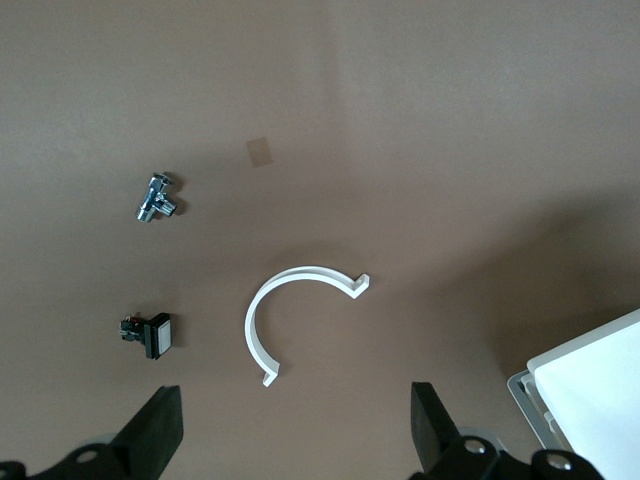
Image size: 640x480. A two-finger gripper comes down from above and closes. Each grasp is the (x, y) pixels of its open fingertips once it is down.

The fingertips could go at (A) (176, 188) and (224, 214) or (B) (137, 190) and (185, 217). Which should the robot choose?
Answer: B

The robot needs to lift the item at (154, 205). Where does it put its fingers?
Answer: [[140, 190], [185, 212]]

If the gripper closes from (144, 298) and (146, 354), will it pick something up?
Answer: Yes

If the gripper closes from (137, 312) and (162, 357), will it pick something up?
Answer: Yes

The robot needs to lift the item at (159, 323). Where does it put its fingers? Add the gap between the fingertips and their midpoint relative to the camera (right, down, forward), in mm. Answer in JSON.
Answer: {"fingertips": [[116, 327], [177, 328]], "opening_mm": 81, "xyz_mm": [-228, 108, 499]}

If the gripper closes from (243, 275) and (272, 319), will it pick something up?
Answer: Yes

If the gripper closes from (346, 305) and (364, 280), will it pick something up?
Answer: No

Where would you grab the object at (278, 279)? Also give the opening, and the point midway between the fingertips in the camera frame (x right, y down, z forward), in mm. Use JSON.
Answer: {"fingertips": [[254, 281], [272, 296]], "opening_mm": 29, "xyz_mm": [-74, 55, 479]}

